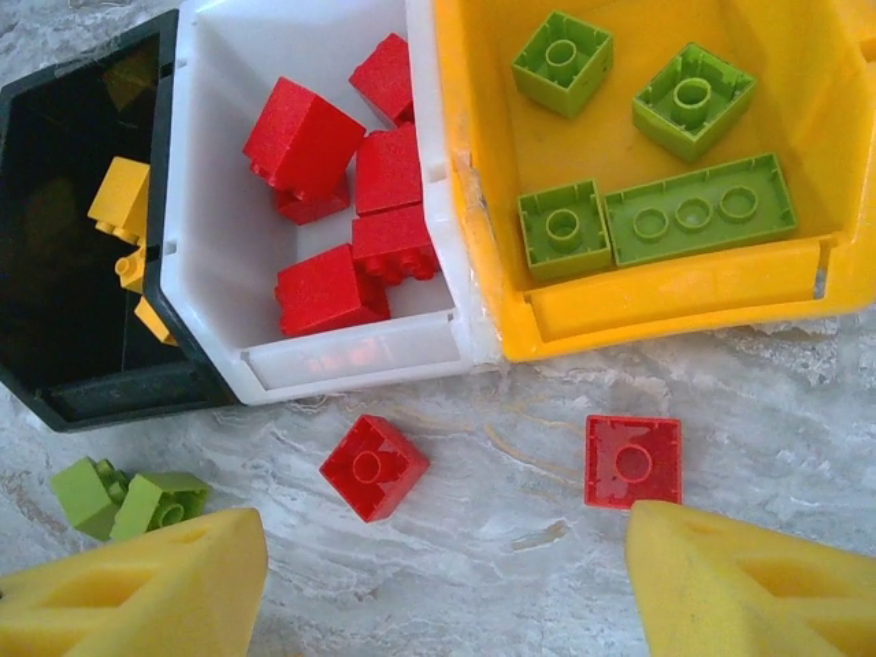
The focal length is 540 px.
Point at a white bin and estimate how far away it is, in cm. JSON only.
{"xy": [351, 359], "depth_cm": 21.6}
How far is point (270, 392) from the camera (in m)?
0.231
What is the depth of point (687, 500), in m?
0.197
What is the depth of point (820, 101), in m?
0.159
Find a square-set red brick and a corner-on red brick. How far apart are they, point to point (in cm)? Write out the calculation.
Square-set red brick: pixel (631, 460), depth ≈ 18.7 cm
Corner-on red brick: pixel (372, 466), depth ≈ 22.4 cm
Gap across the image ≈ 9.6 cm
Depth gap = 22.4 − 18.7 = 3.7 cm
Total distance = √(gap across the image² + depth gap²) = √(9.6² + 3.7²) = 10.3 cm
